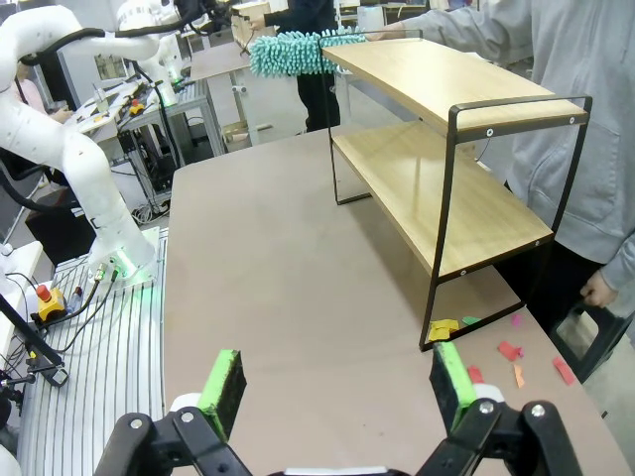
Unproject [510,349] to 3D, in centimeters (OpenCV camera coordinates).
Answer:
(29.5, 15.7, 47.1)

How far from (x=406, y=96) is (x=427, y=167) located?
0.813ft

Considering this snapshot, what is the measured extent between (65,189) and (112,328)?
1.78 meters

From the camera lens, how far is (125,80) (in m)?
2.80

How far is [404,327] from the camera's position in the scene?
0.54m

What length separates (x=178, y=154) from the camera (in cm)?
222.4

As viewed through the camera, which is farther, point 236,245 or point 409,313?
point 236,245

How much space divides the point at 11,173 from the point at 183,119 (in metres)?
1.47

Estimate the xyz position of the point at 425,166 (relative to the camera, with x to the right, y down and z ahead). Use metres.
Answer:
(0.184, -0.134, 0.573)

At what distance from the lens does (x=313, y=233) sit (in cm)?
73.0

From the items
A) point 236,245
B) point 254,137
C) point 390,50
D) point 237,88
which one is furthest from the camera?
point 254,137

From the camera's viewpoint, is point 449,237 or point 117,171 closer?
point 449,237

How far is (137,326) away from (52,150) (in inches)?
18.17

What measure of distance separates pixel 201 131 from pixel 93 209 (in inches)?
94.74

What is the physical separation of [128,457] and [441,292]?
569 mm

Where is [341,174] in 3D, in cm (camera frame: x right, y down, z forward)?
(6.5, -17.9, 87.7)

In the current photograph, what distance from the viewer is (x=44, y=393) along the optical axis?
25.24 inches

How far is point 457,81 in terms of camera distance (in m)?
0.37

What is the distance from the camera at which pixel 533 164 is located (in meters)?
0.58

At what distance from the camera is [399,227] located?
1.558ft

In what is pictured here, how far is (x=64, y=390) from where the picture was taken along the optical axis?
648 millimetres

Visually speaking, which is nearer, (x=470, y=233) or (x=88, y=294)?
(x=470, y=233)

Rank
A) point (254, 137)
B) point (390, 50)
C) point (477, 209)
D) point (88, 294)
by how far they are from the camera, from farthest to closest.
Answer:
point (254, 137) → point (88, 294) → point (390, 50) → point (477, 209)
